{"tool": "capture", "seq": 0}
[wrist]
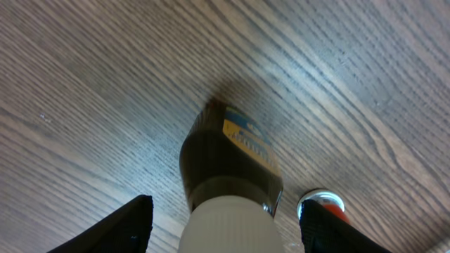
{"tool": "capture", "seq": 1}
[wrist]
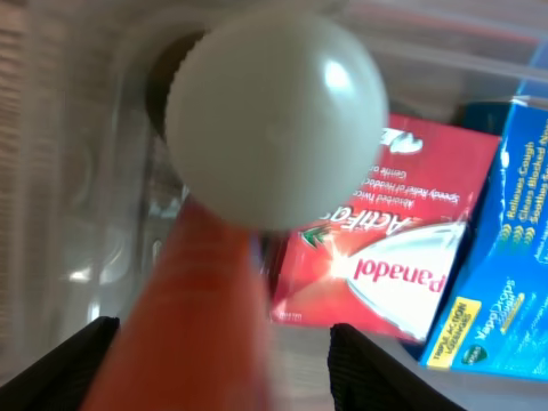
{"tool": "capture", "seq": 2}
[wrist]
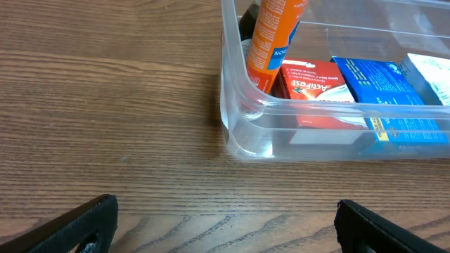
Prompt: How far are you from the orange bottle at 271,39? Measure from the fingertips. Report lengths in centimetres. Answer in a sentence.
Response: The distance separating the orange bottle at 271,39 from the fingertips is 12.2 cm.

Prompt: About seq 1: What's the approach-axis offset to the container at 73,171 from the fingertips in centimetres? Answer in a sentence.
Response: Along the tool axis, the container at 73,171 sits beyond the tool tip by 8.2 cm.

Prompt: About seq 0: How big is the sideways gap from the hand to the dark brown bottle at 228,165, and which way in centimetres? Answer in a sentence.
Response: The off-center distance of the dark brown bottle at 228,165 from the gripper centerline is 0.2 cm right.

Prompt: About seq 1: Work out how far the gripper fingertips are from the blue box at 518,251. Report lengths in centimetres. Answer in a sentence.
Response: The straight-line distance between the gripper tips and the blue box at 518,251 is 12.6 cm.

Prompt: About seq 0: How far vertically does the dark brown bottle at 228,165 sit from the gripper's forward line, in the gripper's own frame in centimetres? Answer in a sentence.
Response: The vertical component of the dark brown bottle at 228,165's offset from the gripper axis, in the wrist image, is 2.3 cm up.

